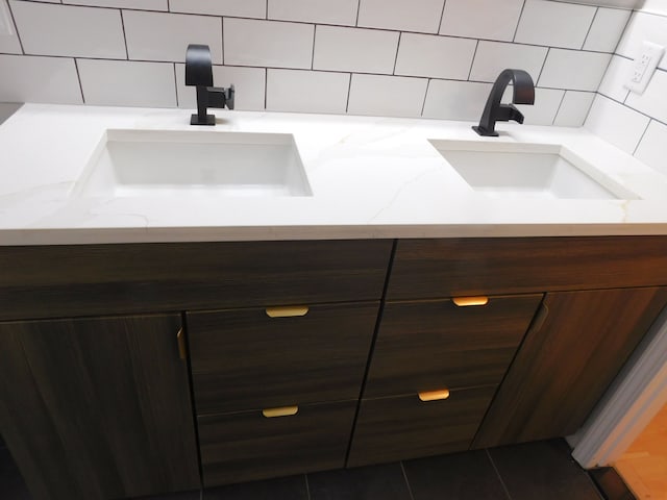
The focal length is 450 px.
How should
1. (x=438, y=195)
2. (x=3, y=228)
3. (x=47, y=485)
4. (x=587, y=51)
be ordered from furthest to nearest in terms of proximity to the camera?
(x=587, y=51), (x=47, y=485), (x=438, y=195), (x=3, y=228)

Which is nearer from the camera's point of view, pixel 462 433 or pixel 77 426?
pixel 77 426

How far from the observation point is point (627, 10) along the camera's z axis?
1.21 m

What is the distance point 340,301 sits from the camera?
90cm

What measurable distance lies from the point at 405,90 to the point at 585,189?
0.54 meters

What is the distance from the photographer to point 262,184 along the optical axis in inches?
45.4

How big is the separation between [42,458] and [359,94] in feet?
3.85

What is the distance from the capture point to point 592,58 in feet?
4.18

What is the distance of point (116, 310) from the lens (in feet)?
2.67

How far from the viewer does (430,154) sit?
1.07 meters

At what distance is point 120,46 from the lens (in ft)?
3.50

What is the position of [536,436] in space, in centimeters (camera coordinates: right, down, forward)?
(62, 57, 137)

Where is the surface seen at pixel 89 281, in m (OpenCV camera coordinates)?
(-0.41, 0.05, 0.76)

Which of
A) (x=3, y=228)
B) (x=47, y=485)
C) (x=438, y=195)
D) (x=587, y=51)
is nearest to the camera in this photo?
(x=3, y=228)

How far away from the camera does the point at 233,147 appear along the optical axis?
1.11 metres

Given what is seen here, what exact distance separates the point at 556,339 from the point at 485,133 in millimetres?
568

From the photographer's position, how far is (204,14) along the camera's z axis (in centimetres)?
106

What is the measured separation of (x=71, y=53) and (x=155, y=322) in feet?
2.27

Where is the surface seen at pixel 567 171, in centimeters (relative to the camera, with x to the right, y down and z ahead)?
(64, -21, 123)

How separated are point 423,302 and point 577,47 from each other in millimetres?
889

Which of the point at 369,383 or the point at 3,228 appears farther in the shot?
the point at 369,383

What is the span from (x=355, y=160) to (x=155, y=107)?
0.56m

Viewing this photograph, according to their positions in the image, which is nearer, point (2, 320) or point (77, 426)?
point (2, 320)
